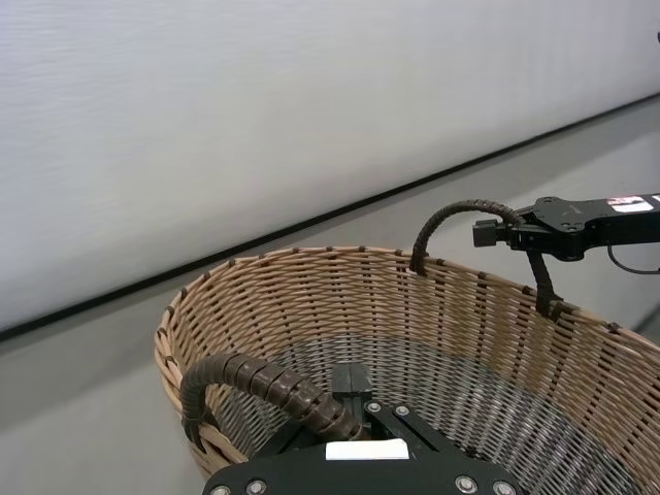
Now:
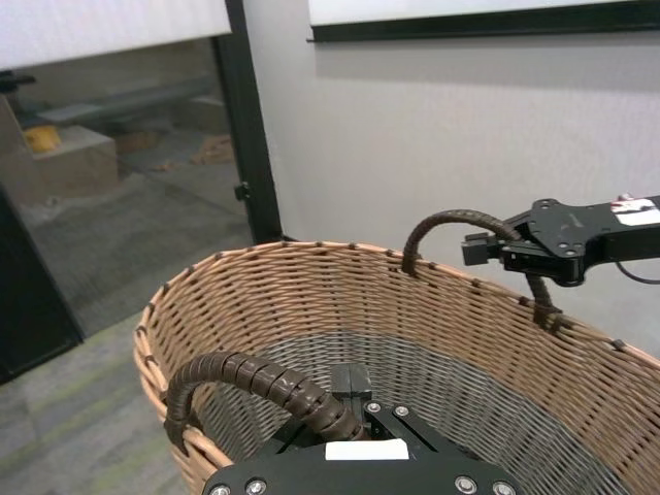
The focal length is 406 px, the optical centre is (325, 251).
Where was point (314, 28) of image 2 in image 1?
hidden
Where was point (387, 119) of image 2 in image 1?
hidden
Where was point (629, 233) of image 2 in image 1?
moved
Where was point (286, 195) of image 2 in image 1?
hidden
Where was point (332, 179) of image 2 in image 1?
hidden
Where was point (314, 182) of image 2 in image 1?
hidden
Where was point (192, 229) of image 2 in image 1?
hidden
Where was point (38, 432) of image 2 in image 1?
out of view
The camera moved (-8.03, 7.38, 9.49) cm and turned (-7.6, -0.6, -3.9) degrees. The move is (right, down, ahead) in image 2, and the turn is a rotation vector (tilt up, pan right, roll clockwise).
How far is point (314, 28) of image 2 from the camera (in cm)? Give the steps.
Match in image 1: hidden, so can't triangulate
Depth ≈ 141.8 cm
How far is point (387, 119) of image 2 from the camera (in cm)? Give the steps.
Match in image 1: hidden, so can't triangulate
Depth ≈ 136.2 cm
